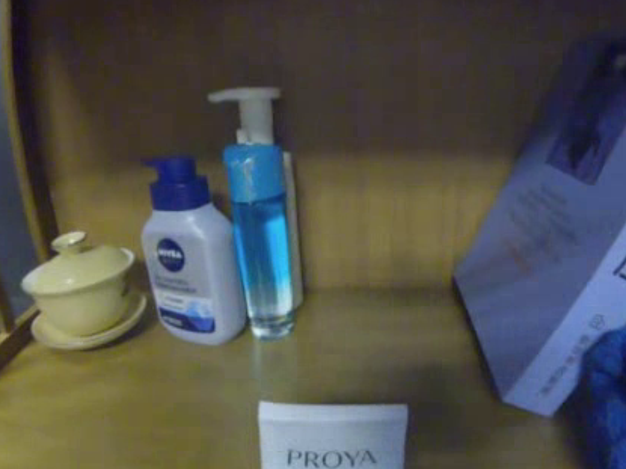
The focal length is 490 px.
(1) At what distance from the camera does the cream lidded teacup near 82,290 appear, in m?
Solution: 0.302
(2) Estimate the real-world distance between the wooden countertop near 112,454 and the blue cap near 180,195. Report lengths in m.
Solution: 0.172
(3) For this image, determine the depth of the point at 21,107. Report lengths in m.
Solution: 0.344
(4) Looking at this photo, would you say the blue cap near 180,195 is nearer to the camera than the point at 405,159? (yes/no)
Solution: Yes
